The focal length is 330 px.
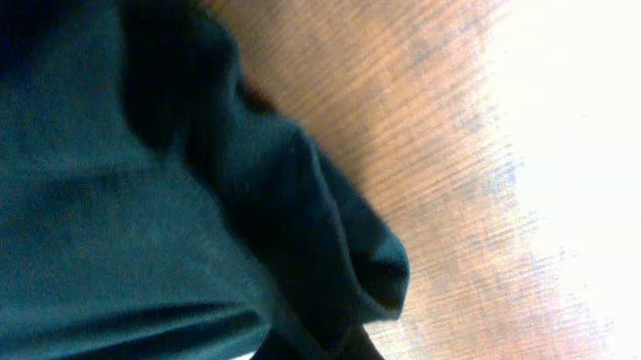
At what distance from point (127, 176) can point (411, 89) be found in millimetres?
74

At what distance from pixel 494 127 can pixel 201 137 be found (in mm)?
67

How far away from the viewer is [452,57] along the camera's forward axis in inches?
2.51

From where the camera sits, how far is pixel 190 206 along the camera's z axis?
8.8 cm

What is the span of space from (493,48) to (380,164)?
0.032m

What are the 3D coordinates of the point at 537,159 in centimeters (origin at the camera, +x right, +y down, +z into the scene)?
(4.5, -0.4, 6.9)

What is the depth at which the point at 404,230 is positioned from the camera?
0.084 m

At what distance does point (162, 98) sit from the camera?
0.080 metres

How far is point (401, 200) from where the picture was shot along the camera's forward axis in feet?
0.264

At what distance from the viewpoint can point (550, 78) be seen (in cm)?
6.2

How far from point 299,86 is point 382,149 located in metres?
0.023

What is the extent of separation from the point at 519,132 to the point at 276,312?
79 mm

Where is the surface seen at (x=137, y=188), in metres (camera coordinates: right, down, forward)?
(-0.049, 0.002, 0.088)

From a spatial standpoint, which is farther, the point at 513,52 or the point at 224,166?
the point at 224,166

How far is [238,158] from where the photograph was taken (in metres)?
0.083

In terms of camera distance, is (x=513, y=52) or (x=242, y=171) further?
(x=242, y=171)

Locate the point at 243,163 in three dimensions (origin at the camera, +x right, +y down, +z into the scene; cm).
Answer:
(-1.9, -0.4, 8.3)

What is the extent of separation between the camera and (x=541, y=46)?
60mm

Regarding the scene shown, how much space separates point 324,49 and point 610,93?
2.13 inches

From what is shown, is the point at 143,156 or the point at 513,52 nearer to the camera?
the point at 513,52

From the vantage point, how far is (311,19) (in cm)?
6.4
